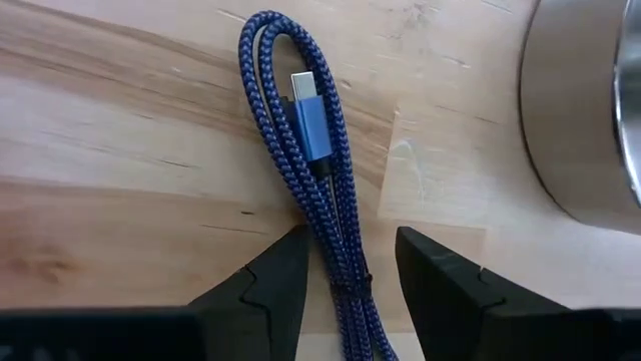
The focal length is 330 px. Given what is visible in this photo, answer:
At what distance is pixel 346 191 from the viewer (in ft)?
0.354

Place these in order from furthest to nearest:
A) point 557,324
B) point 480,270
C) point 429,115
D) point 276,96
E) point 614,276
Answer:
point 614,276, point 429,115, point 276,96, point 480,270, point 557,324

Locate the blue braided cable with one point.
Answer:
(307, 130)

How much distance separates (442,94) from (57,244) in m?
0.138

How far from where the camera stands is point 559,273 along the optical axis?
15.4 cm

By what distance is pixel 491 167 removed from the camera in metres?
0.134

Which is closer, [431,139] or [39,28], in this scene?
[39,28]

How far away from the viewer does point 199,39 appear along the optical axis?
3.89 inches

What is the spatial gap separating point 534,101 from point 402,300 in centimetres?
9.6

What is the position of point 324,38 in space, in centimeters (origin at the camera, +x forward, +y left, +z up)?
(10.8, 0.0, 4.8)

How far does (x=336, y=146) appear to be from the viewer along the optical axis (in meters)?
0.106

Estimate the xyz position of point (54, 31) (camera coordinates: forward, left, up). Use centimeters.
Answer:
(8.9, 7.5, 4.2)

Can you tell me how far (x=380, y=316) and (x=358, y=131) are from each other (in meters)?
0.074

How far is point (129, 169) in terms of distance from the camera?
0.324 ft

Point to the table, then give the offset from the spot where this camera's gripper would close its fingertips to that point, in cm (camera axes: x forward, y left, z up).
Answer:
(119,150), offset (-1.2, 7.2, 2.9)

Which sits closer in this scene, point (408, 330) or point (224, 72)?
point (224, 72)

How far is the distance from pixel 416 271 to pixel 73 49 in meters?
0.114

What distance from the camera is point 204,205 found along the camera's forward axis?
0.349 ft

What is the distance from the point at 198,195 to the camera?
4.15 inches
